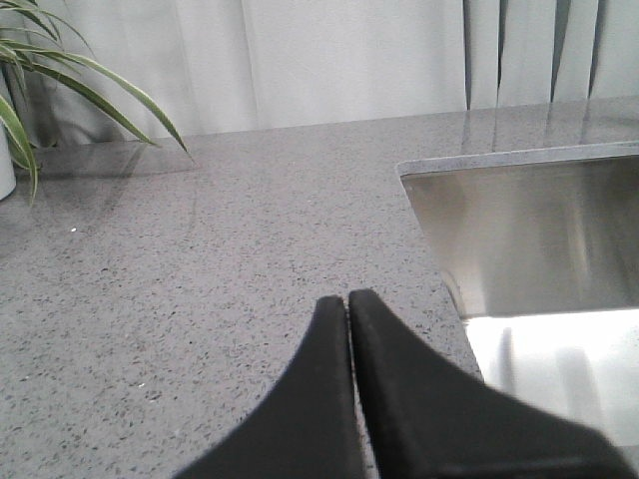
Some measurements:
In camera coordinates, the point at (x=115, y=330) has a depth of 286 millimetres.
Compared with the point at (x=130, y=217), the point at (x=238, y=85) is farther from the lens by 199 millimetres.
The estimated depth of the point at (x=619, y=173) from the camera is 490 millimetres.
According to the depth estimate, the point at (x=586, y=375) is 472 millimetres from the camera.
